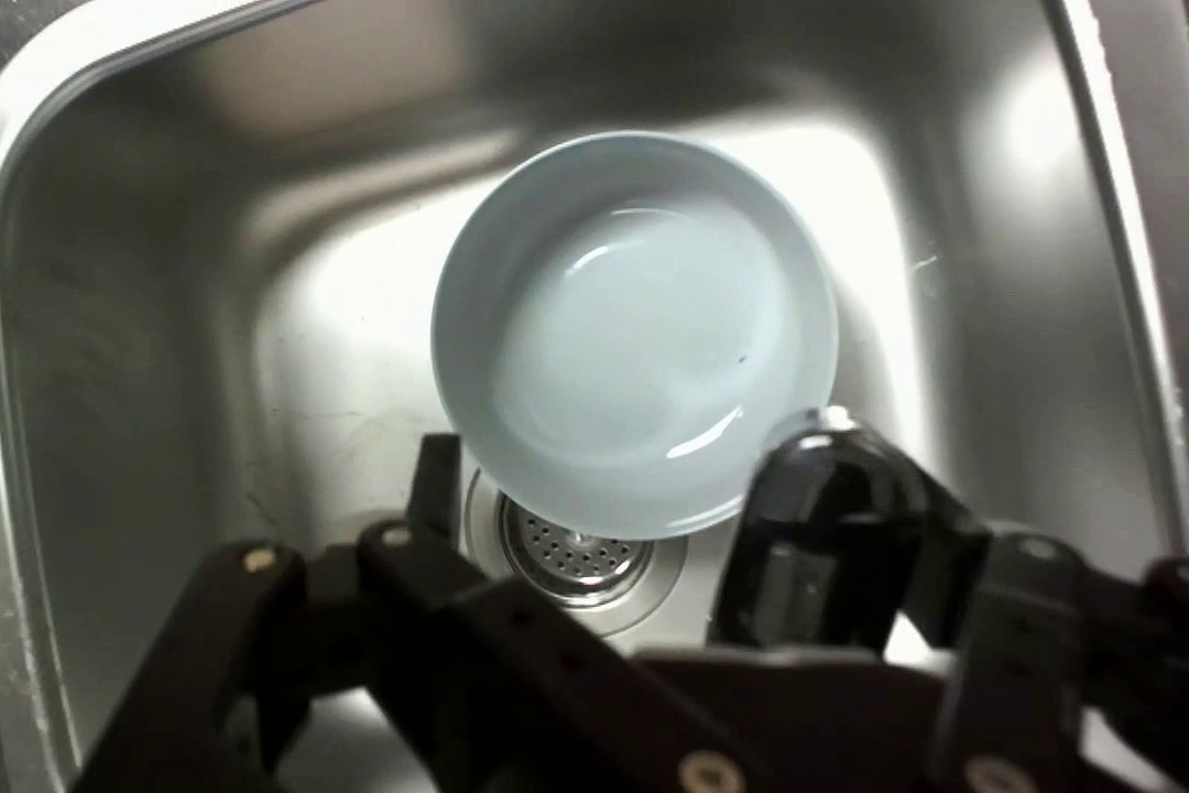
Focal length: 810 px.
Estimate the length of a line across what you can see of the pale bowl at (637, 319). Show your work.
True size ≈ 18.3 cm
Edges: (504, 491), (754, 175)
Apparent size = √((754 − 504)² + (491 − 175)²) = 403 px
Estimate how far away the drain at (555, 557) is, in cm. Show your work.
True size ≈ 7.9 cm
Edges: (499, 539), (637, 584)
Apparent size = √((637 − 499)² + (584 − 539)²) = 145 px
Depth = focal length × true size / apparent size = 810 × 7.9 / 145 = 44.1 cm
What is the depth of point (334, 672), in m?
0.117
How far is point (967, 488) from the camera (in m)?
0.378
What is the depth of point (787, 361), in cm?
39.1
